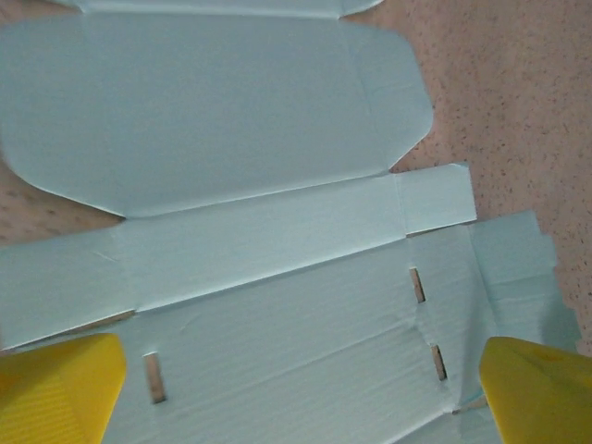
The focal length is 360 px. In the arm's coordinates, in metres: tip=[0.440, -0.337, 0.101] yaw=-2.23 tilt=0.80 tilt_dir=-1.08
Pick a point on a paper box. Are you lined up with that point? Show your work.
Paper box: at (213, 120)
Going straight down, the gripper lands at: (234, 333)
Offset right in the picture ≈ -0.016 m
Offset up in the picture ≈ 0.103 m
Picture right, in the arm's axes = (cos(yaw), sin(yaw)) = (cos(-2.23), sin(-2.23)) = (-0.612, -0.790)
Picture up, in the arm's axes = (-sin(yaw), cos(yaw)) = (0.790, -0.612)
Move = offset right · picture right + offset up · picture up = -0.016 · (-0.612, -0.790) + 0.103 · (0.790, -0.612) = (0.091, -0.050) m
Target = tip + move = (0.440, -0.337) + (0.091, -0.050) = (0.531, -0.387) m
Length of the move = √(0.091² + (-0.050)²) = 0.104 m
Lined up (within 0.02 m)? 0.104 ≥ 0.02, so no
